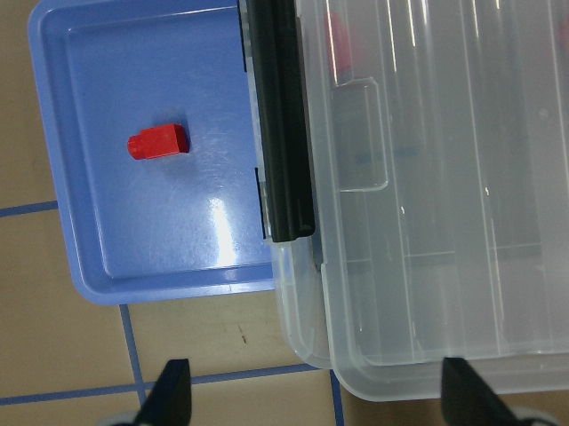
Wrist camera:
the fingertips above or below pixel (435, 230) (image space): below
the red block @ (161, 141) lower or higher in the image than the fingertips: higher
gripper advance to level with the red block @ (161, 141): 28.6 cm
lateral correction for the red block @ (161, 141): left
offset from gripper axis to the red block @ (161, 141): left by 14.5 cm, up by 10.5 cm
